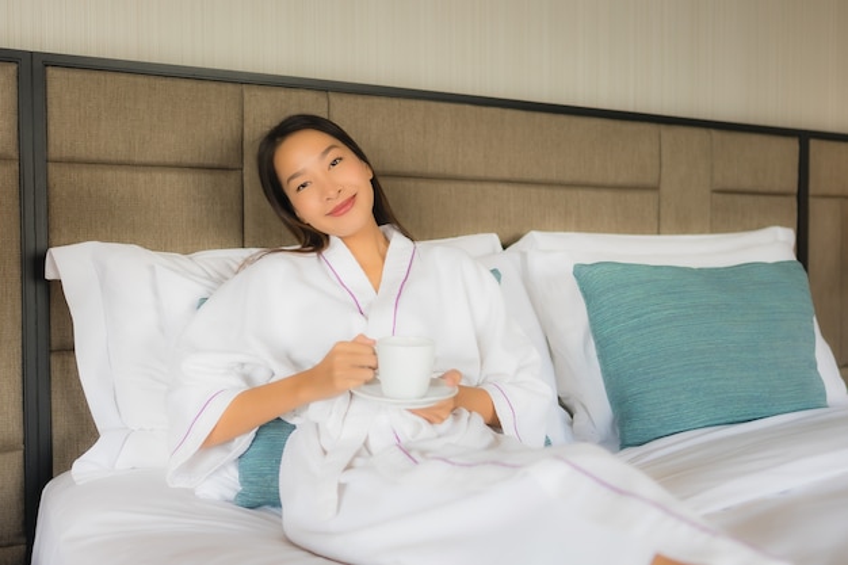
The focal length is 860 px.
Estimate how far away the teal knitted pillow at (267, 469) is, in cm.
152.8
